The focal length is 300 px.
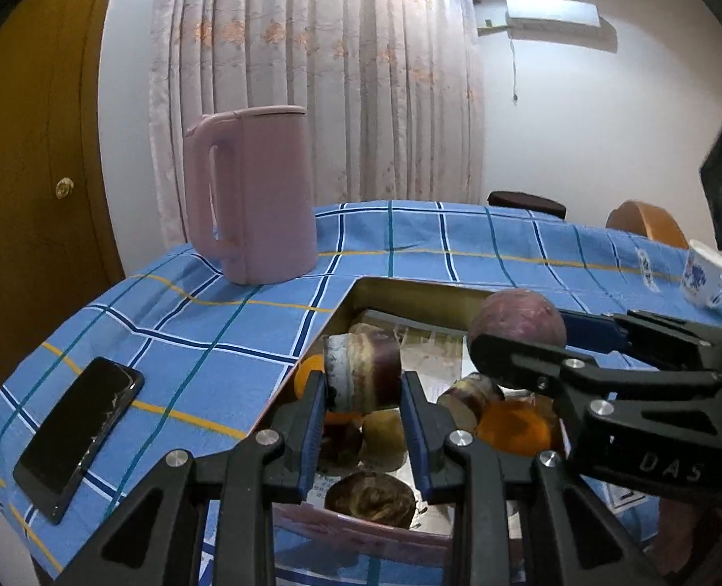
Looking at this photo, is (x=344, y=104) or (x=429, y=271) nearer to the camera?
(x=429, y=271)

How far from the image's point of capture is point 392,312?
0.895 ft

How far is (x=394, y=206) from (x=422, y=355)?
290mm

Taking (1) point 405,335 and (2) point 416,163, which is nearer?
(1) point 405,335

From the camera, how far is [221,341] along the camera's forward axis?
0.25m

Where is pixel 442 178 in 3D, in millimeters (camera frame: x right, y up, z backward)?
(568, 807, -1974)

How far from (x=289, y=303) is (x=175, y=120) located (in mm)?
739

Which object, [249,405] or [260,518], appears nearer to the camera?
[260,518]

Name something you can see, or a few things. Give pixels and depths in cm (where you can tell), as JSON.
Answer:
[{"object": "dark phone", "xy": [78, 431]}, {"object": "upright pink jug", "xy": [254, 194], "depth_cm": 31.6}, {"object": "counter", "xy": [239, 327], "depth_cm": 26.9}, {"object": "small yellowish fruit", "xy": [382, 433], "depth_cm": 15.1}, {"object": "dark brown fruit", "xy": [370, 497], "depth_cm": 11.4}]

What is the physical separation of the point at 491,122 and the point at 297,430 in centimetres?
281.8

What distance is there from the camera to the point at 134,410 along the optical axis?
6.75 inches

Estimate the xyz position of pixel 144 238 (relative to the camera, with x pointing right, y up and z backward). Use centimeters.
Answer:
(-67.5, 17.6, -76.2)

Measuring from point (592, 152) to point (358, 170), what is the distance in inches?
79.64

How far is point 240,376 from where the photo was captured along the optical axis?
21.2 centimetres

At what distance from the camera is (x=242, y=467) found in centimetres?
6.3

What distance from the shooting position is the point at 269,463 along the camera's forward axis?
0.07 m

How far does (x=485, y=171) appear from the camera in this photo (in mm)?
2382

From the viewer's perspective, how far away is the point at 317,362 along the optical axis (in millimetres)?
166
